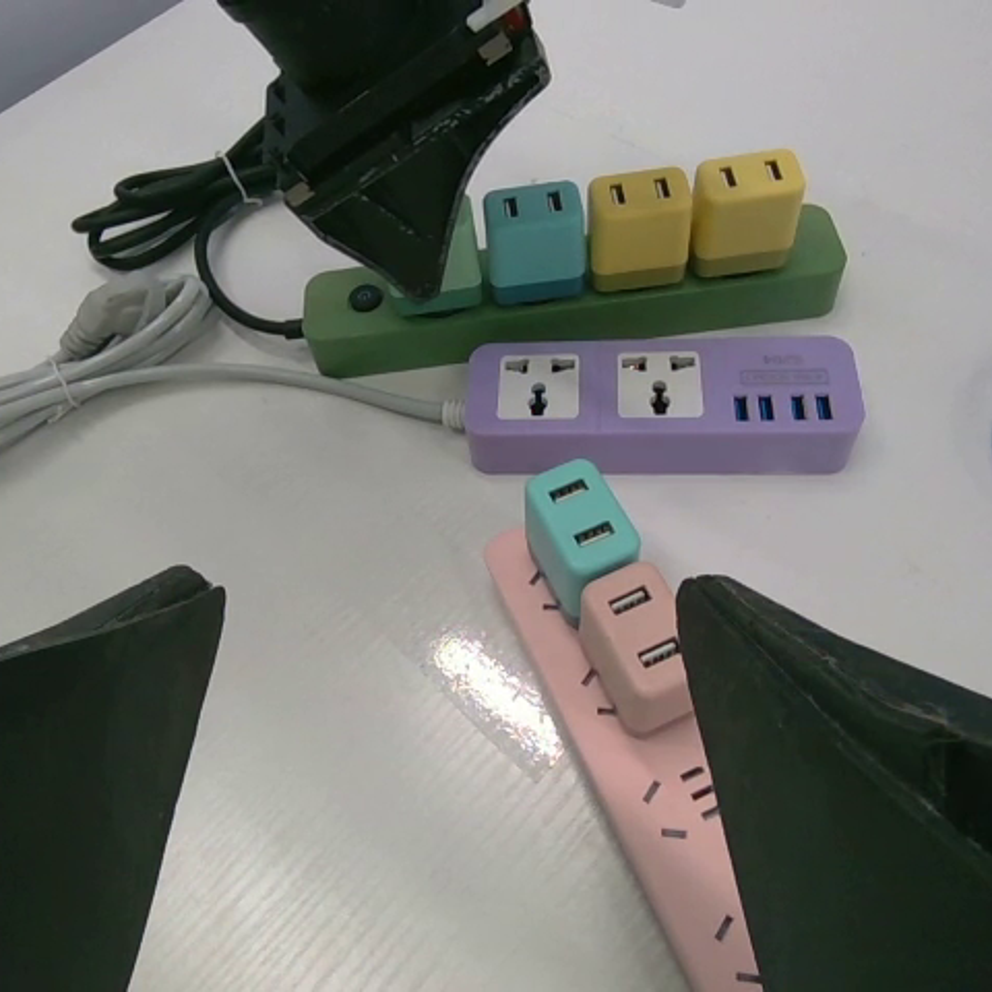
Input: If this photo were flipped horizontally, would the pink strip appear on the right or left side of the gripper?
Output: Left.
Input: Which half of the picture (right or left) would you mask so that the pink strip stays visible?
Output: Left.
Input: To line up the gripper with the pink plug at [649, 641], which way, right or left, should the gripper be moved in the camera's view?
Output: Right.
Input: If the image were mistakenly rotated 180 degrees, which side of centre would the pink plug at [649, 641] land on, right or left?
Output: Left.
